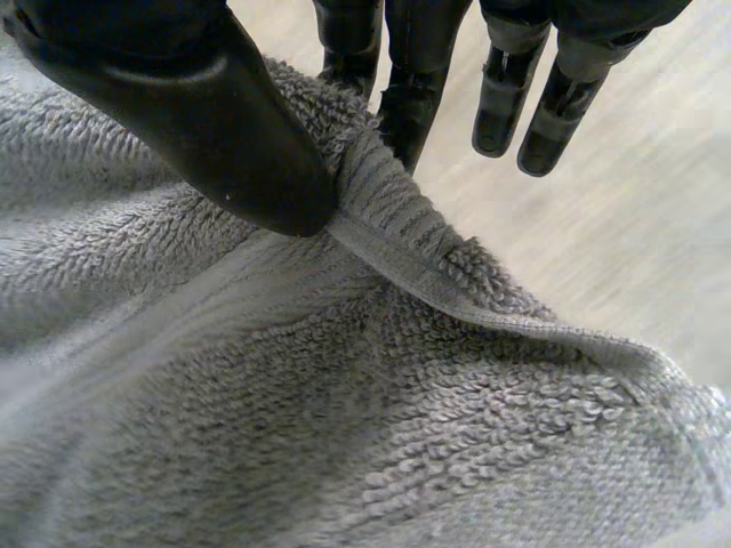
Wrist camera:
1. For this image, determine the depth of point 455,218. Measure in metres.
0.586 meters
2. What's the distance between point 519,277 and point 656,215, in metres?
0.162 meters
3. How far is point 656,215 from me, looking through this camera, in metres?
0.496 meters
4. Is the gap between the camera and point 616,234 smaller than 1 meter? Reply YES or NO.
YES
